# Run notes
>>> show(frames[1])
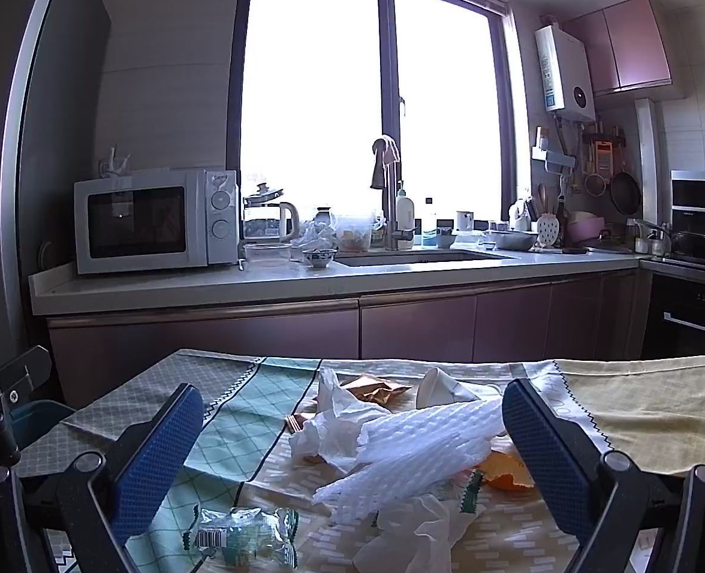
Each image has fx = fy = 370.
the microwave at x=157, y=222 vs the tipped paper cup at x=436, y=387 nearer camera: the tipped paper cup
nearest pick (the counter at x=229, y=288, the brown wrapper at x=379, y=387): the brown wrapper
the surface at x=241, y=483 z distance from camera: 258 mm
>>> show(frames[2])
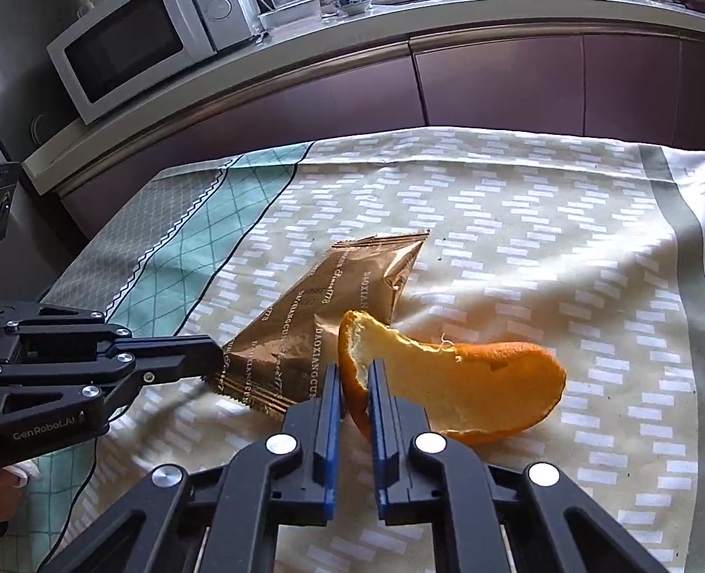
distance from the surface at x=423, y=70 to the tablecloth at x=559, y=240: 465 mm
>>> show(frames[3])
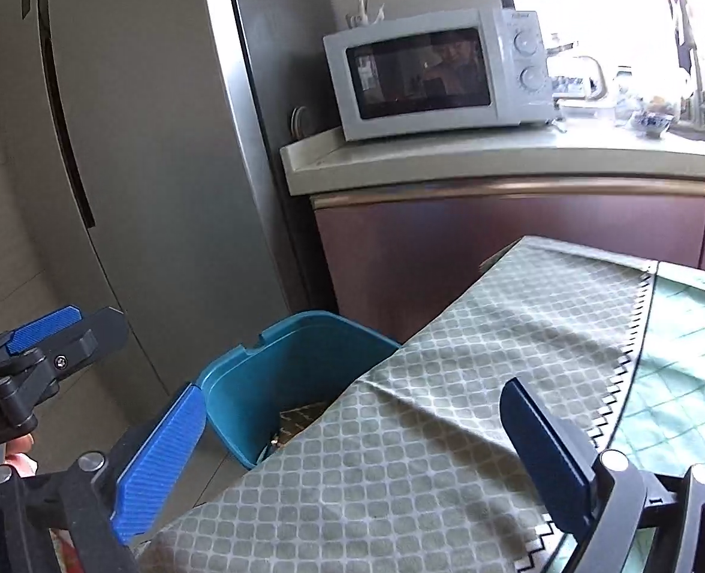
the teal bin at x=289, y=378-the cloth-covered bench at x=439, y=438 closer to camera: the cloth-covered bench
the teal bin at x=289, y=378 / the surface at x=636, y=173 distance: 603 mm
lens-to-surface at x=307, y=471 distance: 194 mm
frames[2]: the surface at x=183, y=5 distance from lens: 502 mm
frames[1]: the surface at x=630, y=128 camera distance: 1612 mm
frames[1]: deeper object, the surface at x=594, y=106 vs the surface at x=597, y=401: the surface at x=594, y=106
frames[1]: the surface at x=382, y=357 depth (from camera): 880 mm
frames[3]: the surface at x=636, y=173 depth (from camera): 431 mm
